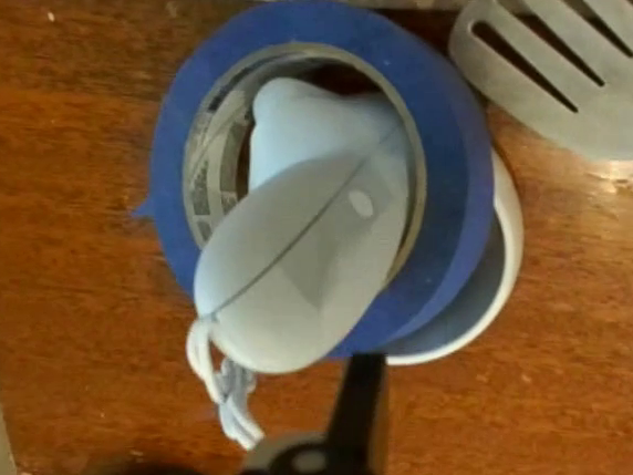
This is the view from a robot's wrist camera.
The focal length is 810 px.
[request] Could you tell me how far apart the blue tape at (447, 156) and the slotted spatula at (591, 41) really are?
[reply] around 6.6 centimeters
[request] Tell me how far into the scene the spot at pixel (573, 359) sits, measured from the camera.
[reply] around 29.8 centimeters
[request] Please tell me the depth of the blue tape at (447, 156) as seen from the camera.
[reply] around 21.5 centimeters
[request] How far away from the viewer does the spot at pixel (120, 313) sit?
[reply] around 34.5 centimeters
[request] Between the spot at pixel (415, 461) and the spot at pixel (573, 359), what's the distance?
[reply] around 8.3 centimeters
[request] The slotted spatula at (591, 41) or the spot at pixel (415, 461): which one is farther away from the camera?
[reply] the spot at pixel (415, 461)
